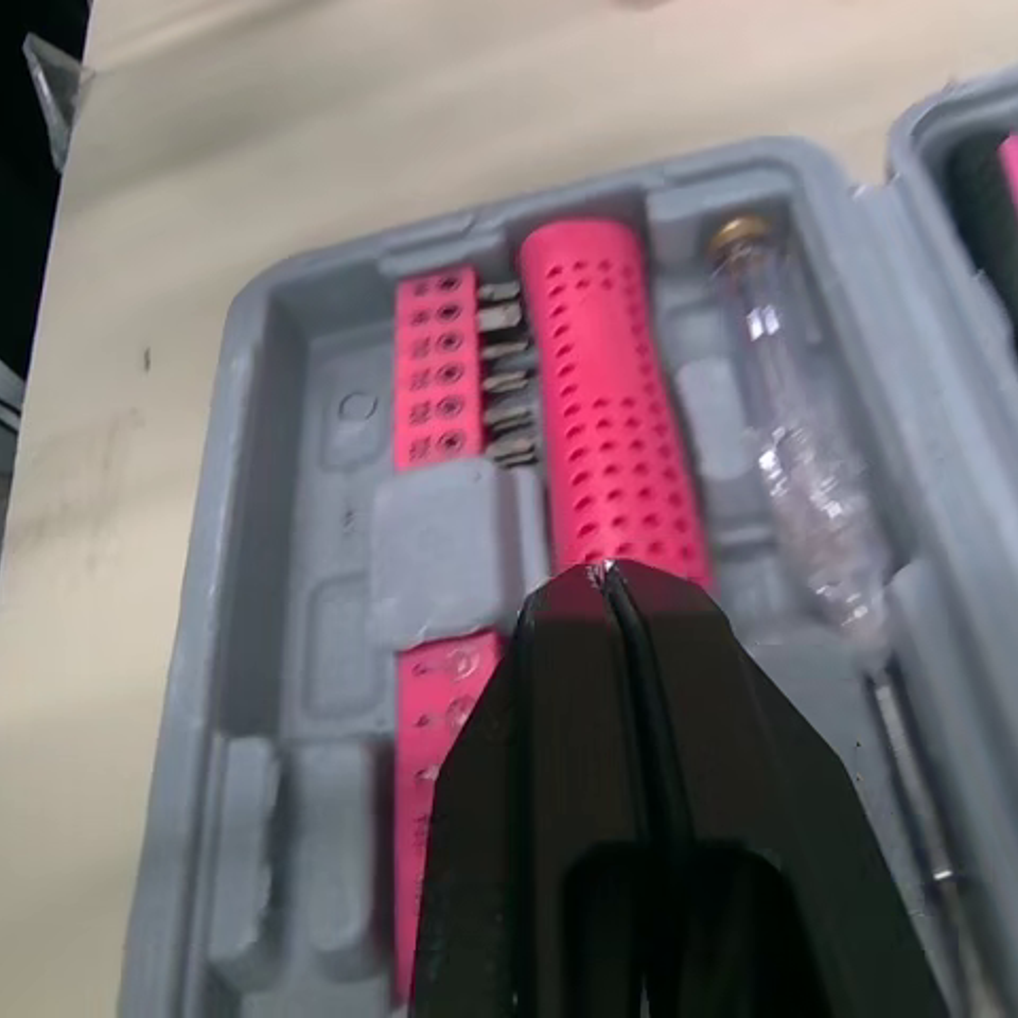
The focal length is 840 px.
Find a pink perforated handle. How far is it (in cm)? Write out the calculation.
Position in the image: (624, 499)
Edge pixels: (545, 418), (666, 399)
Size in pixels = √((666 − 545)² + (418 − 399)²) = 122 px
Physical size ≈ 2.0 cm
Depth = focal length × physical size ÷ size in pixels = 840 × 2.0 ÷ 122 = 13.8 cm
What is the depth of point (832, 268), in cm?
13.9
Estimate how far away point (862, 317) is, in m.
0.132
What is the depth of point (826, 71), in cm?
19.2
